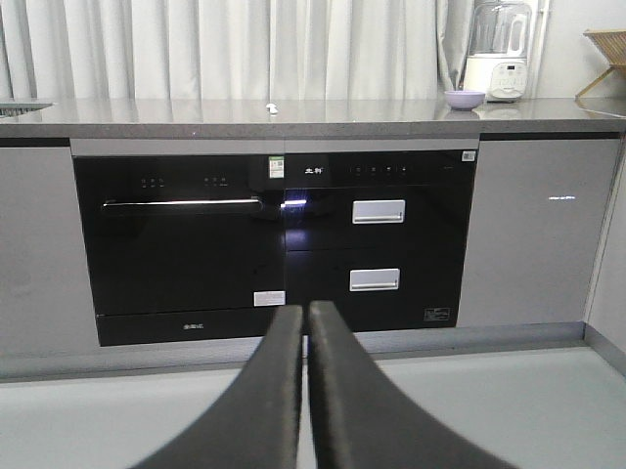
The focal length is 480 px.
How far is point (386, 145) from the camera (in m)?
1.422
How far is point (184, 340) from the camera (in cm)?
157.0
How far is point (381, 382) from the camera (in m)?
0.083
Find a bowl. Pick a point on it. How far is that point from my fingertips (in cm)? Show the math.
Where the fingertips would meet: pixel (302, 335), depth ≈ 12.0 cm
Bowl: pixel (464, 100), depth ≈ 158.8 cm
Ahead = object depth − fingertip depth = 158.8 − 12.0 = 146.8 cm
Right of the fingertips ≈ 52.8 cm
Down from the fingertips ≈ -40.4 cm
Total distance = √(ahead² + right² + down²) = √(146.8² + 52.8² + (-40.4)²) = 161.2 cm
